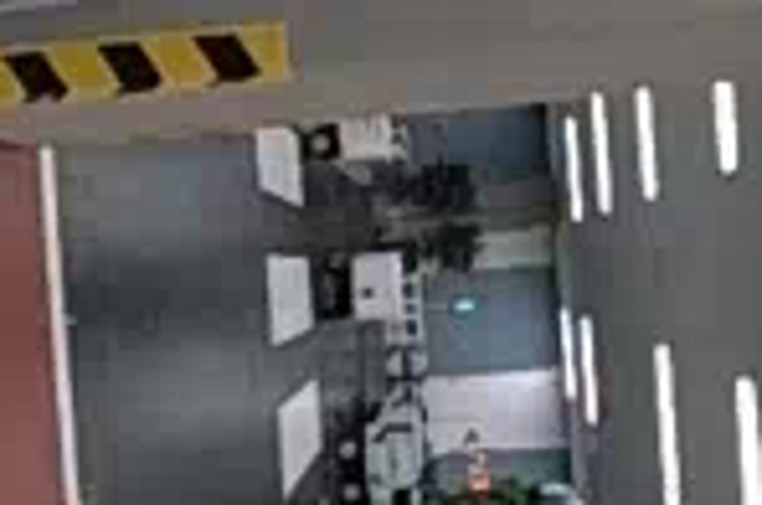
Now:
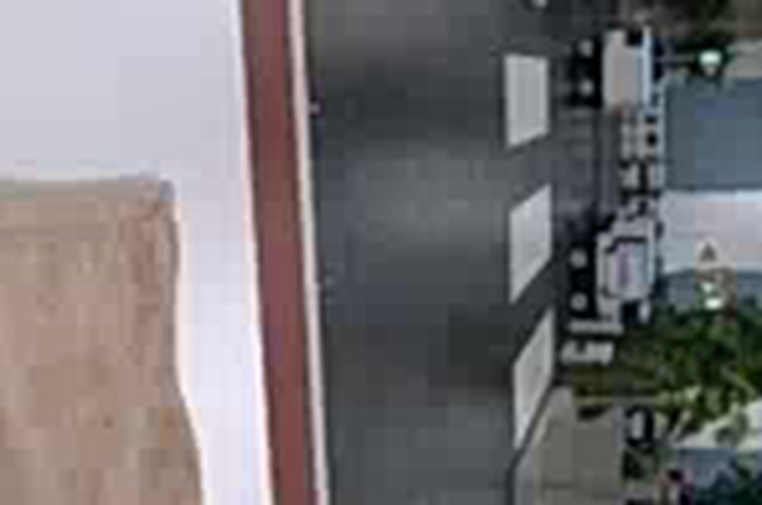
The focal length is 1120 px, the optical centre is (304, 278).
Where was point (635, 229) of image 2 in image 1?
[401, 416]
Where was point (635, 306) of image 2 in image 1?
[406, 493]
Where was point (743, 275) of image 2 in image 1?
[505, 455]
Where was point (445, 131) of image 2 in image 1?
[209, 330]
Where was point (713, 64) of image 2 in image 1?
[462, 255]
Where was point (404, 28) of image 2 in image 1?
[164, 235]
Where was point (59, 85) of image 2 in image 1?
out of view
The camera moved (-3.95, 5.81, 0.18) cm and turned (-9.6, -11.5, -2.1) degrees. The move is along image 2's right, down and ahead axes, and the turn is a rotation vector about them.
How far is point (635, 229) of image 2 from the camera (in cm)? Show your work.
Match in image 1: (401, 416)
Lens distortion: small
Corrected for the turn = (401, 416) rotated by (9.6, 11.5, 2.1) degrees = (632, 236)
Shift in y = 236 - 229 = 7 px, too small to triangulate
Estimated depth ≈ 920.3 cm
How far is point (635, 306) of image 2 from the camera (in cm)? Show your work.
Match in image 1: (406, 493)
Lens distortion: small
Corrected for the turn = (406, 493) rotated by (9.6, 11.5, 2.1) degrees = (632, 315)
Shift in y = 315 - 306 = 9 px, too small to triangulate
Estimated depth ≈ 902.6 cm
